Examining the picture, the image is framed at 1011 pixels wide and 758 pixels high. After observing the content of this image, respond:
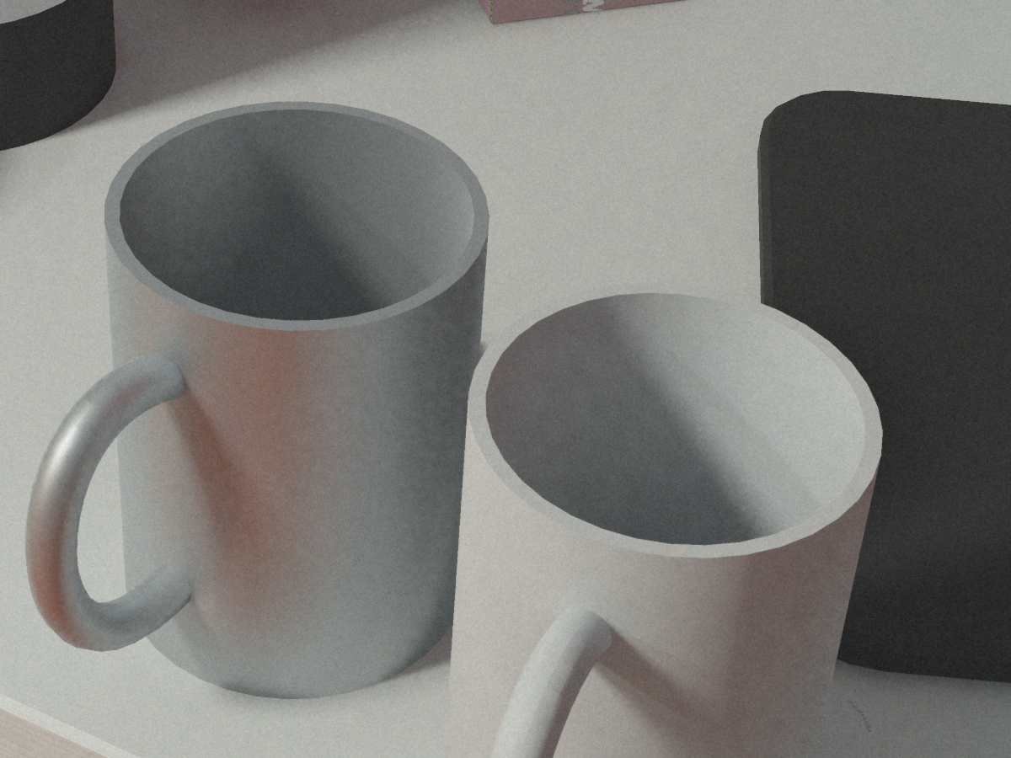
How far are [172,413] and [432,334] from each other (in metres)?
0.05

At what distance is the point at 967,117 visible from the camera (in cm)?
68.3

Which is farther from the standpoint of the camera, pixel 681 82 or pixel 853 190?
pixel 681 82

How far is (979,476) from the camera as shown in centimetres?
56.7

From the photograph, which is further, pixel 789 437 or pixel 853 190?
pixel 853 190

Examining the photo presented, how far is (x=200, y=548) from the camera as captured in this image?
492mm

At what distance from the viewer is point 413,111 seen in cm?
68.6

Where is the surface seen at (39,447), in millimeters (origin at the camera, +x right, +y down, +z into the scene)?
(-110, 16, 570)

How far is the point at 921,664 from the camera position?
1.728 ft

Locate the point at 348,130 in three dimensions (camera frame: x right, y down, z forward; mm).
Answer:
(-33, -52, 506)

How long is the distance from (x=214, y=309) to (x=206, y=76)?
25.4 cm

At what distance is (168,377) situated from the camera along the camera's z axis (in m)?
0.46

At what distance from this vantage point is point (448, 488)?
0.50m

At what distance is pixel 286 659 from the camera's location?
507mm

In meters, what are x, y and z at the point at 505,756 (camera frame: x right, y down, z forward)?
(0.000, 0.061, 0.392)

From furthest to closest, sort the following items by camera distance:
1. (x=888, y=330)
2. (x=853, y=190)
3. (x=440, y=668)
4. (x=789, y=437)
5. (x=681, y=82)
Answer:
(x=681, y=82)
(x=853, y=190)
(x=888, y=330)
(x=440, y=668)
(x=789, y=437)

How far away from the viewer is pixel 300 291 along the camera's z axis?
0.54 metres

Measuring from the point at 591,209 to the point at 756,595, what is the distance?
0.27 m

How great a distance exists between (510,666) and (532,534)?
34 mm

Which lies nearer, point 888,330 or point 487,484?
point 487,484

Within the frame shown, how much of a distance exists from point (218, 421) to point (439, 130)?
230mm

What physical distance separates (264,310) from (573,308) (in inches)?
4.52

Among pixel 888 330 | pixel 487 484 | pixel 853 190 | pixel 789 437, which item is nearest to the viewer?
pixel 487 484
